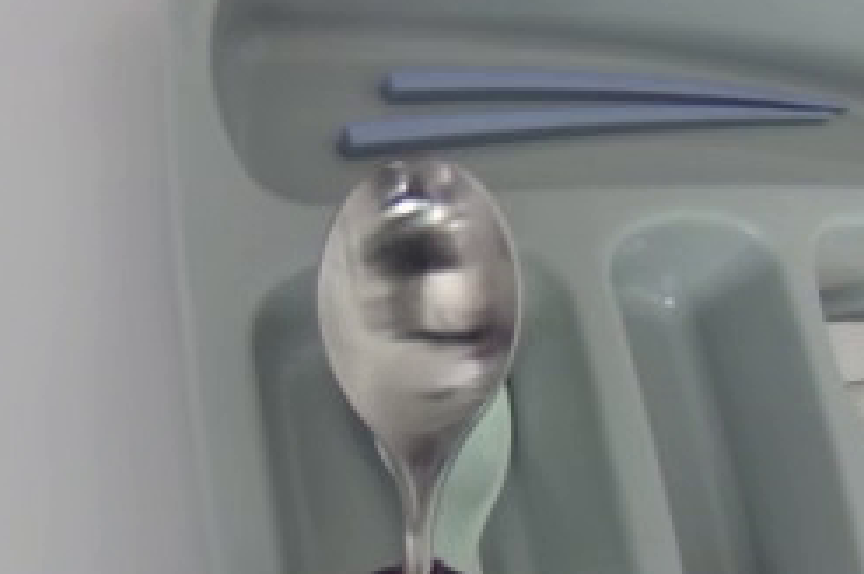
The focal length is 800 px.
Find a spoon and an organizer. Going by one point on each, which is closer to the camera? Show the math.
Spoon: at (425, 299), depth ≈ 10.1 cm
Organizer: at (711, 502), depth ≈ 17.0 cm
Compare the depths: 10.1 < 17.0
Closer: spoon
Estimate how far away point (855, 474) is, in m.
0.14
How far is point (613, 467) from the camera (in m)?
0.13
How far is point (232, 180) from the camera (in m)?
0.13
